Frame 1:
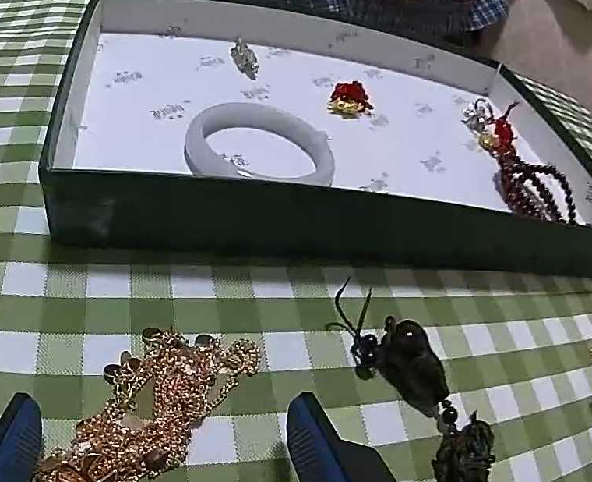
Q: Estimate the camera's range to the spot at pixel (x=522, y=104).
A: about 357 mm
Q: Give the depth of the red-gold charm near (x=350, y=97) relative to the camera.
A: about 283 mm
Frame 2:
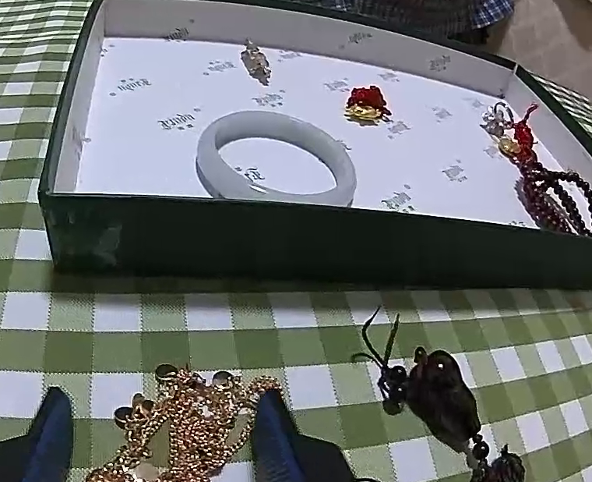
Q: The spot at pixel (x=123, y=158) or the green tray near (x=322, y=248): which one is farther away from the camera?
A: the spot at pixel (x=123, y=158)
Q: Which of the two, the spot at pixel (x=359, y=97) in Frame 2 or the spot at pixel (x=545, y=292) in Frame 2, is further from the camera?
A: the spot at pixel (x=359, y=97) in Frame 2
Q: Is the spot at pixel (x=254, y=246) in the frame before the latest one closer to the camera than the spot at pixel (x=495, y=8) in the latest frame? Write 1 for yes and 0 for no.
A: 1
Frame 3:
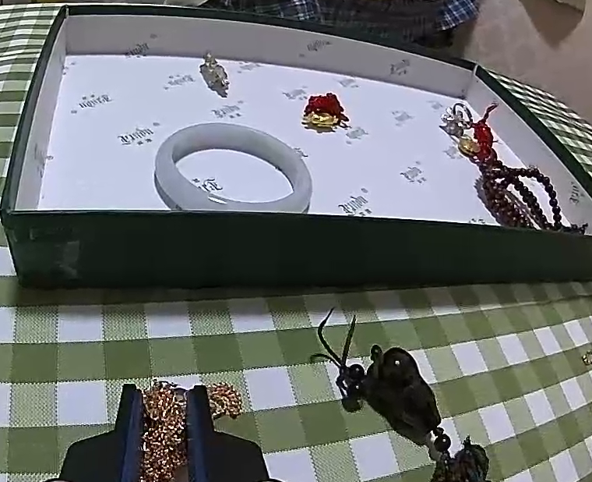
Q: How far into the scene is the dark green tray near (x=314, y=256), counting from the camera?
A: about 166 mm
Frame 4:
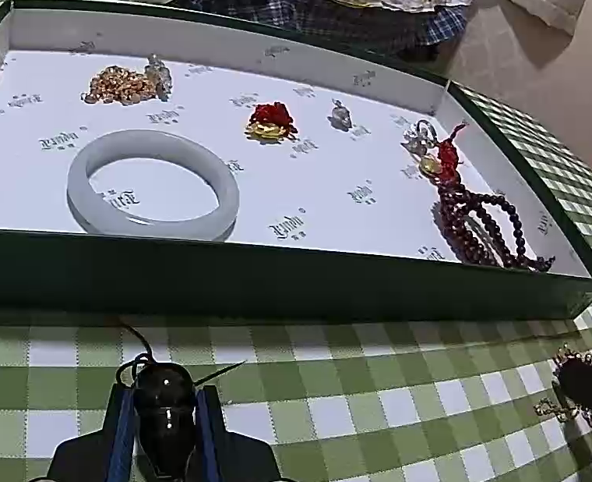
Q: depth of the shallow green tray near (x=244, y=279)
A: about 144 mm
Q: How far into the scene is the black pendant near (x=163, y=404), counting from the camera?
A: about 108 mm
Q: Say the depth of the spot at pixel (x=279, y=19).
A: about 624 mm
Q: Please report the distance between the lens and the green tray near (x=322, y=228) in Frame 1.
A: about 173 mm
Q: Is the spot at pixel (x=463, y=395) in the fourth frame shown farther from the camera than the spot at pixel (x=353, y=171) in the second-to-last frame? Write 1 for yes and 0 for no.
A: 0
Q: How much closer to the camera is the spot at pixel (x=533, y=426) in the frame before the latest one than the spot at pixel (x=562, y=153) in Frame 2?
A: 155 mm
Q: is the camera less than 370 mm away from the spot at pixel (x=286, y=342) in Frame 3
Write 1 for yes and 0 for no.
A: 1
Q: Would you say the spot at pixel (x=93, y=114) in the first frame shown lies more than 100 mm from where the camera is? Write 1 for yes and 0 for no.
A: 1
